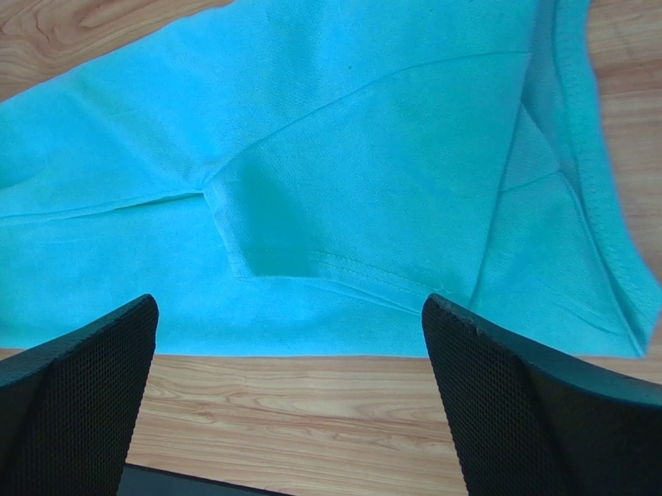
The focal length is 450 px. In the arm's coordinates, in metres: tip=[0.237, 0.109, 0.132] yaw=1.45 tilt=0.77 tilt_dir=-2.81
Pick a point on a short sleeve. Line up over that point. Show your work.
Short sleeve: at (345, 196)
Going straight down, the gripper lands at: (374, 239)
Error right in the picture: about -0.017 m
Error up in the picture: about 0.023 m
Picture right, in the arm's axes = (cos(yaw), sin(yaw)) = (cos(1.45), sin(1.45)) = (0.121, 0.993)
Picture up, in the arm's axes = (-sin(yaw), cos(yaw)) = (-0.993, 0.121)
Move = error right * picture right + error up * picture up = -0.017 * (0.121, 0.993) + 0.023 * (-0.993, 0.121) = (-0.025, -0.014) m
Goal = tip + move = (0.237, 0.109) + (-0.025, -0.014) = (0.212, 0.095) m
Length of the move = sqrt((-0.025)^2 + (-0.014)^2) = 0.029 m
Lined up to begin with (within 0.02 m)? 0.029 >= 0.02, so no
